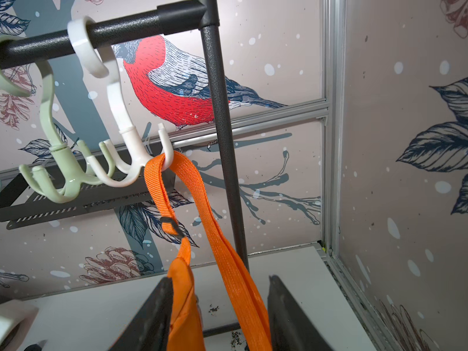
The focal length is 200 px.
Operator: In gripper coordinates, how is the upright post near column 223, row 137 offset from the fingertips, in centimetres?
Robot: right by 0.2, then up by 3.0, then forward by 13.0
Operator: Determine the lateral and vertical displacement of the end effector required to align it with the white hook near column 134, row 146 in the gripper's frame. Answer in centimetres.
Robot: left by 8.2, then up by 2.6
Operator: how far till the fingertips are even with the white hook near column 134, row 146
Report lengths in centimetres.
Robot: 11.5
